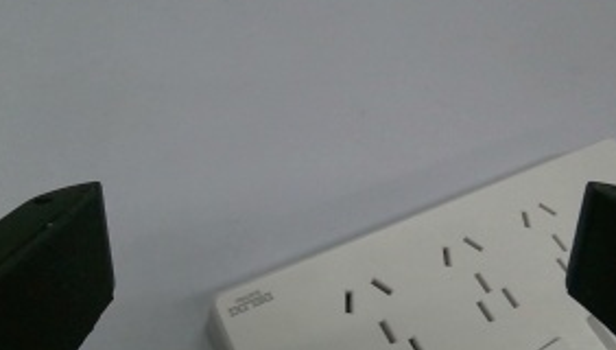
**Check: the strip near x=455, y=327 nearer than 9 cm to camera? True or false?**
False

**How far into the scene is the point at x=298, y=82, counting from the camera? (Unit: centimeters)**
24.9 cm

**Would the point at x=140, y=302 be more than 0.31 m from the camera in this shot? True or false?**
False

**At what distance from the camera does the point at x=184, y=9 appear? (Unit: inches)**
10.4 in

